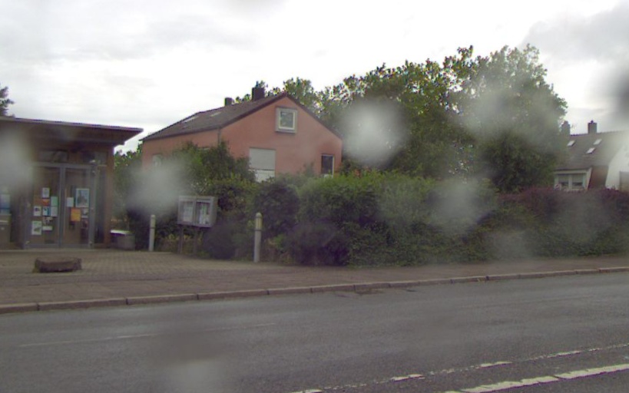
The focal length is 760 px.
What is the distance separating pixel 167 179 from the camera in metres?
25.1

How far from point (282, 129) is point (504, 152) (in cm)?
1484

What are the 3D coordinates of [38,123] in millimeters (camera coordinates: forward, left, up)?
(23991, 8792, 2245)

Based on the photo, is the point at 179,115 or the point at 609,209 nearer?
the point at 609,209

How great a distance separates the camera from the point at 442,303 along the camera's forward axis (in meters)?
10.3

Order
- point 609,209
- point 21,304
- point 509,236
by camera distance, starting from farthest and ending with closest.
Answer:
point 609,209 → point 509,236 → point 21,304

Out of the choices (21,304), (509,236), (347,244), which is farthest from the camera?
(509,236)

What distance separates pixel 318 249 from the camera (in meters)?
17.1

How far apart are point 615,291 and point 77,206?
63.7 feet

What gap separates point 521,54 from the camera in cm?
6405

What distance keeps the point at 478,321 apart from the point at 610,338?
150cm

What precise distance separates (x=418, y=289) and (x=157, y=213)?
14.7 meters

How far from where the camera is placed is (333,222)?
17192 mm

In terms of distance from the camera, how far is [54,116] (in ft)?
77.6

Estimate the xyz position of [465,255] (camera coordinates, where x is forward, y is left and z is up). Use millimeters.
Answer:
(18575, -3695, -1410)

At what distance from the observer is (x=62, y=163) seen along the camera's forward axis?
26.1 meters

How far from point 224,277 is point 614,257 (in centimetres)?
1029

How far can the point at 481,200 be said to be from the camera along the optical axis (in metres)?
19.3

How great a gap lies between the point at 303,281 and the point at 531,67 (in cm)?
5514

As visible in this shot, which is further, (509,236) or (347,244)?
(509,236)

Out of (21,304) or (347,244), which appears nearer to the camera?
(21,304)

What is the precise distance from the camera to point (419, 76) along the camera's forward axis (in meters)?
65.3

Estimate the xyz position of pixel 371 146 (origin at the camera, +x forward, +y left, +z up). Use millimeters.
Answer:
(45364, -3409, 2880)
